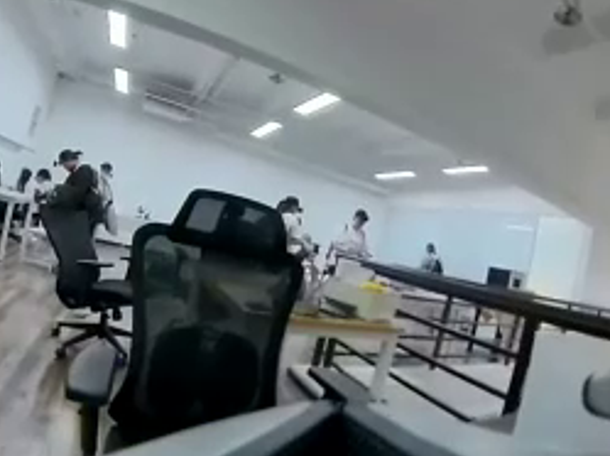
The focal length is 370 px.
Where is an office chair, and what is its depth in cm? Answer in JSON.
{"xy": [199, 329], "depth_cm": 101.0}
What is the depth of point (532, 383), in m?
0.56
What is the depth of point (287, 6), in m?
2.29
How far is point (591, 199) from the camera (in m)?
4.52
